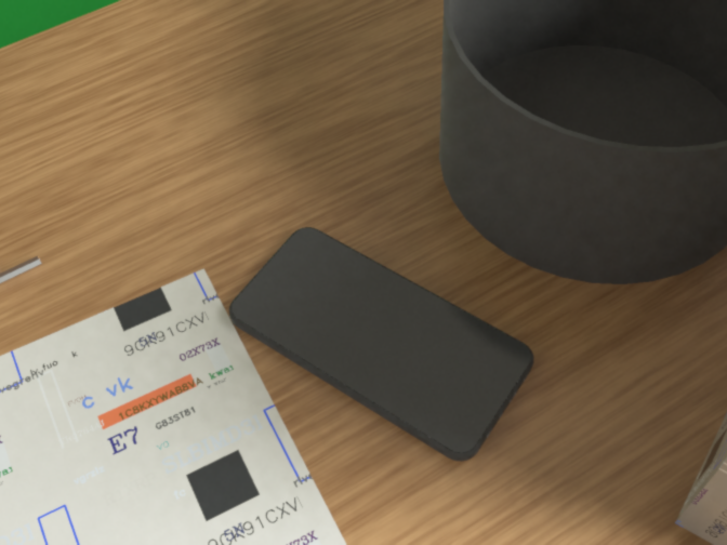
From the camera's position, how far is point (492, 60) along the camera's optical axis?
591mm

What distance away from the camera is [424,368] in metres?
0.469

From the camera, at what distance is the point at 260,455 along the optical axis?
45.3 centimetres

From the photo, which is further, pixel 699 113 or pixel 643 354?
pixel 699 113

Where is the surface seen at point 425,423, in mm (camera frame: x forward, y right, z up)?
(452, 31, -76)

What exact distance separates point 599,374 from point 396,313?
0.113 metres

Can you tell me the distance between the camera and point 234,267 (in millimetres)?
518

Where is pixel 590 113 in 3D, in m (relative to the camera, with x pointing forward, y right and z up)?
(0.573, 0.145, 0.102)

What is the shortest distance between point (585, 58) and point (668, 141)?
0.278 feet

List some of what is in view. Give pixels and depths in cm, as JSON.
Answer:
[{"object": "phone", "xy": [384, 342], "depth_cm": 47.8}]

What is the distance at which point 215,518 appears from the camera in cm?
43.5

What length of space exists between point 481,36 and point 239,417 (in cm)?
28.1

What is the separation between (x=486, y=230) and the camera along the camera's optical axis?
0.518 m

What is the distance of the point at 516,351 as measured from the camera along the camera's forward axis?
47.3 centimetres

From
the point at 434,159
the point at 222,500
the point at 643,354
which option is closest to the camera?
the point at 222,500

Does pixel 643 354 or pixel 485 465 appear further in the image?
pixel 643 354

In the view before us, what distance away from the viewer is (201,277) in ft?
1.687

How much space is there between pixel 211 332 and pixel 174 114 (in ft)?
0.559
